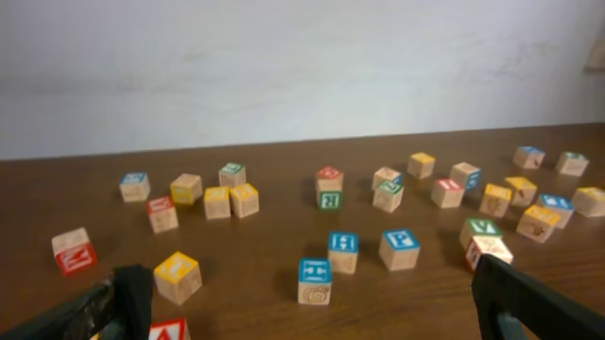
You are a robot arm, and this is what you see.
Q: What's the depth of the surface at (406,55) in this frame?
A: The surface at (406,55) lies at roughly 613 mm from the camera.
Q: depth from camera for the surface at (376,133)
A: Measured from the camera, the surface at (376,133) is 687 mm away.
Q: Work out how much farther the surface at (123,53) lies from the camera than the surface at (171,322) does.
A: The surface at (123,53) sits deeper in the scene than the surface at (171,322), by 269 mm.
Q: Between the surface at (531,89) and the surface at (342,234), which is nearer the lens?
A: In this photo, of the surface at (342,234) and the surface at (531,89), the one closer to the camera is the surface at (342,234).
Q: Estimate the distance between the camera and the surface at (366,48).
A: The range from the camera to the surface at (366,48) is 591 mm.
